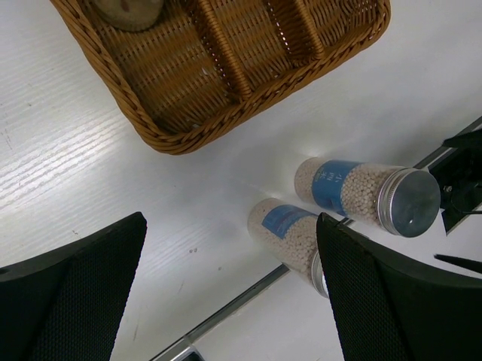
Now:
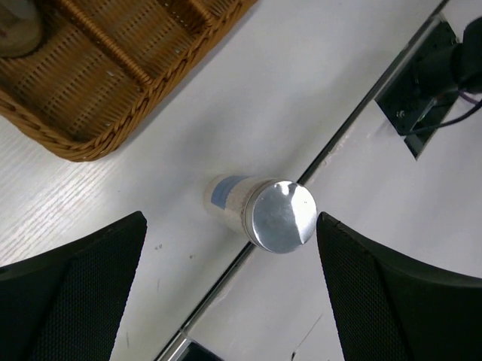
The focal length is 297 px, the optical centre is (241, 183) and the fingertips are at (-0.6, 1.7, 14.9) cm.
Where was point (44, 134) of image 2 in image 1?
[138, 116]
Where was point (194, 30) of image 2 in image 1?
[295, 56]
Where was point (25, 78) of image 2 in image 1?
[128, 52]
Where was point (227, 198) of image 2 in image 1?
[288, 229]
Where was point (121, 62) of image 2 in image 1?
[226, 64]
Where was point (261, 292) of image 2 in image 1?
[273, 321]
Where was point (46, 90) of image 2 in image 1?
[142, 69]
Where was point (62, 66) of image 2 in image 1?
[164, 51]
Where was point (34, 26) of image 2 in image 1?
[154, 8]
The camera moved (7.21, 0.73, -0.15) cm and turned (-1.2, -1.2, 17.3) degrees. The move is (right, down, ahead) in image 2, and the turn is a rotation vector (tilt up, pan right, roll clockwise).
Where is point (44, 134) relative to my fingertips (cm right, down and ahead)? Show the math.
Match in image 1: (138, 116)
Lens distortion: small
Without the rotation = (138, 116) rotated by (1.2, 1.2, -17.3) degrees = (128, 143)
Parallax in x = 128 - 44 = 84 px
Pixels from centre = 128 - 241 = -113 px
Depth = (focal length * move right - pixels from centre * move ahead) / parallax = (297 * 7.21 - (-113) * (-0.15)) / 84 = (2141.37 - 16.95) / 84 = 2124.42 / 84 = 25.3 cm
Right of the camera ≈ -17.1 cm
Down from the camera ≈ -4.2 cm
From the fingertips = (right, down, depth) - fingertips = (-17.1, -4.2, 25.3) - (-0.6, 1.7, 14.9) = (-16.5, -5.9, 10.4) cm
Would closing now pinch that exact spot? no
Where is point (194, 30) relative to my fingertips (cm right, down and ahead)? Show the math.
Match in image 1: (295, 56)
Lens distortion: small
Without the rotation = (295, 56) rotated by (1.2, 1.2, -17.3) degrees = (260, 37)
Parallax in x = 260 - 194 = 66 px
Pixels from centre = 260 - 241 = 19 px
Depth = (focal length * move right - pixels from centre * move ahead) / parallax = (297 * 7.21 - 19 * (-0.15)) / 66 = (2141.37 - (-2.85)) / 66 = 2144.22 / 66 = 32.5 cm
Right of the camera ≈ -5.1 cm
Down from the camera ≈ -17.0 cm
From the fingertips = (right, down, depth) - fingertips = (-5.1, -17.0, 32.5) - (-0.6, 1.7, 14.9) = (-4.5, -18.7, 17.6) cm
Would closing now pinch that exact spot? no
